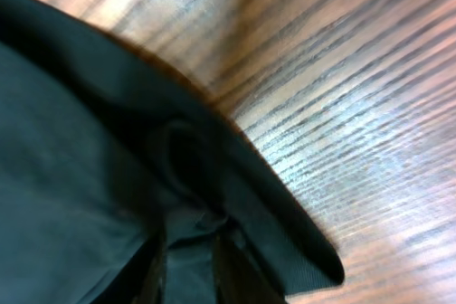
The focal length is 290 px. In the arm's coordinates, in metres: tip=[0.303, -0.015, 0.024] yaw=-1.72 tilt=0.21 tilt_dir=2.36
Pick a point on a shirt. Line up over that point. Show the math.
Shirt: pixel (11, 163)
Spot straight below the gripper: (195, 200)
Offset right in the picture ≈ -0.077 m
Offset up in the picture ≈ 0.008 m
Picture right, in the arm's axes = (cos(yaw), sin(yaw)) = (cos(-1.72), sin(-1.72)) = (-0.149, -0.989)
Picture up, in the arm's axes = (-sin(yaw), cos(yaw)) = (0.989, -0.149)
Move = offset right * picture right + offset up * picture up = -0.077 * (-0.149, -0.989) + 0.008 * (0.989, -0.149) = (0.019, 0.075) m
Goal = tip + move = (0.303, -0.015) + (0.019, 0.075) = (0.322, 0.060) m
Length of the move = sqrt(0.019^2 + 0.075^2) = 0.077 m
Lined up already (within 0.02 m)? 0.077 >= 0.02, so no
